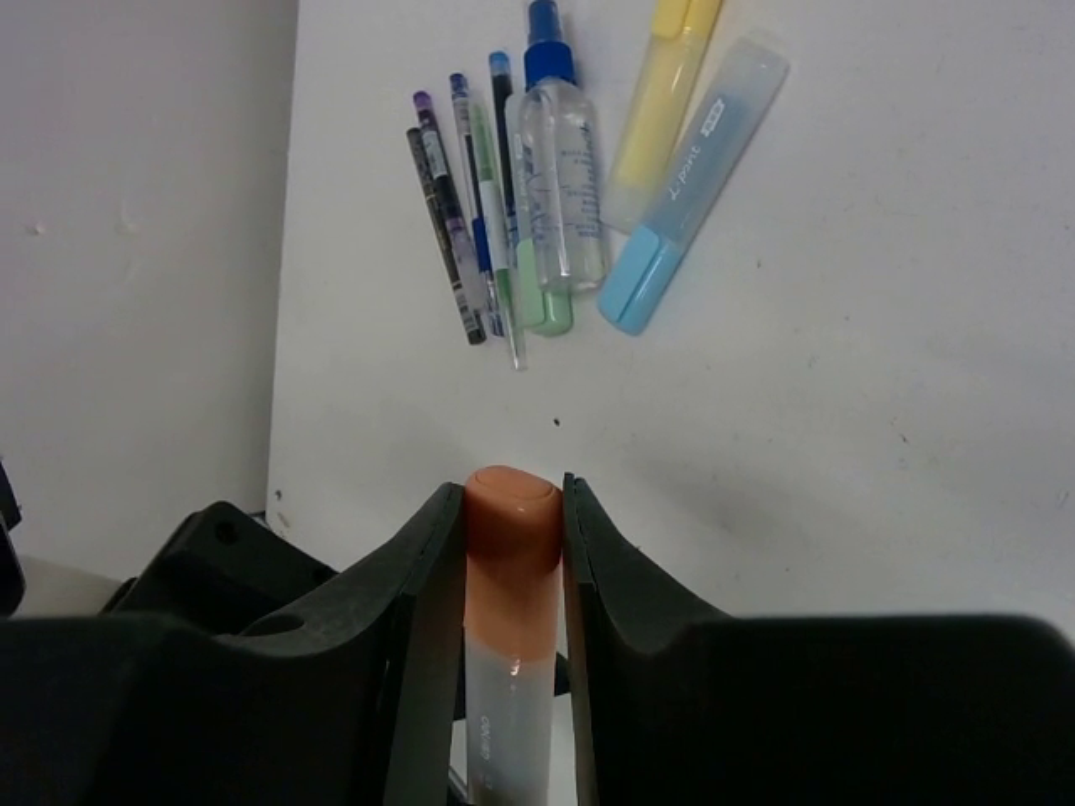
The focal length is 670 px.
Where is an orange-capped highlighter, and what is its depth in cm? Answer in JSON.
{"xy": [513, 507], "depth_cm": 13.7}
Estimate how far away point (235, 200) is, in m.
0.59
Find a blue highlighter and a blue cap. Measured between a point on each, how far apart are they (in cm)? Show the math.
Blue highlighter: at (751, 74), depth ≈ 23.5 cm
Blue cap: at (647, 264), depth ≈ 26.6 cm
Difference across the image ≈ 7.0 cm
Depth difference = 26.6 − 23.5 = 3.1 cm
Total distance = √(difference across the image² + depth difference²) = √(7.0² + 3.1²) = 7.7 cm
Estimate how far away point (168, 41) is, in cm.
51.7
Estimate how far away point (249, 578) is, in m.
0.20
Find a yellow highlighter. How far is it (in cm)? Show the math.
Location: (684, 24)
Edges: (631, 103), (683, 119)
Span in the image = √((683 − 631)² + (119 − 103)²) = 54 px
Physical span ≈ 2.1 cm
Depth = focal length × physical span / span in the image = 670 × 2.1 / 54 = 26.1 cm
